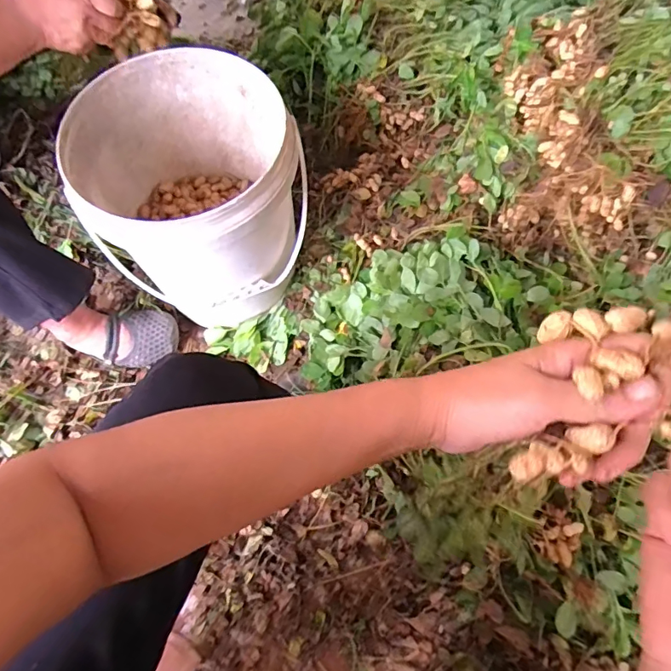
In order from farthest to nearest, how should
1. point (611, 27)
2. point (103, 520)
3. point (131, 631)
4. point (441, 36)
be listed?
1. point (441, 36)
2. point (611, 27)
3. point (131, 631)
4. point (103, 520)

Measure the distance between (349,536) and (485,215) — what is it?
576mm

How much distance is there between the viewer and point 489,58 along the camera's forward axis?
0.895 m

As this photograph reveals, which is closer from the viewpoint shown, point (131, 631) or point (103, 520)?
point (103, 520)

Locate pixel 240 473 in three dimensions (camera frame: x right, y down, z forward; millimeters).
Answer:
(-54, 79, 275)

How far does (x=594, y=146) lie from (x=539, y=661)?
2.465 feet

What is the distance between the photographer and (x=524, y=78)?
0.837m

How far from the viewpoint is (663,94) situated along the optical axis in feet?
2.415

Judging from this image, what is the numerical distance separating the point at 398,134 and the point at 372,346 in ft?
1.546

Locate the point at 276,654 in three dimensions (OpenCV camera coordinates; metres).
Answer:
(-0.086, 0.466, 0.706)

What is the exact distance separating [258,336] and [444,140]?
50.7 centimetres

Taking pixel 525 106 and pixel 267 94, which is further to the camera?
pixel 525 106

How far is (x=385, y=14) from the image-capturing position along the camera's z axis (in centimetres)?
96.0

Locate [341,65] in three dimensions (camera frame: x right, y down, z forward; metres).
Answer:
(0.013, -0.534, 0.954)

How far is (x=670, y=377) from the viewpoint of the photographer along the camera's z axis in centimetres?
25.0

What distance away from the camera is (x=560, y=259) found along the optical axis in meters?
0.822

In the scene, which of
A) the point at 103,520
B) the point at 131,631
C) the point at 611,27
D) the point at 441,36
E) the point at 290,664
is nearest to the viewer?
the point at 103,520

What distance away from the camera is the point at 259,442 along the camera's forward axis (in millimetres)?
280

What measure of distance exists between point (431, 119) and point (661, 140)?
1.239 feet

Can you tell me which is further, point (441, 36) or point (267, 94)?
point (441, 36)

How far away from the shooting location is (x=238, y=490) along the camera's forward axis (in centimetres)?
27.5

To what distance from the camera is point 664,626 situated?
0.233 metres

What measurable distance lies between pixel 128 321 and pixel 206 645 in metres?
0.526
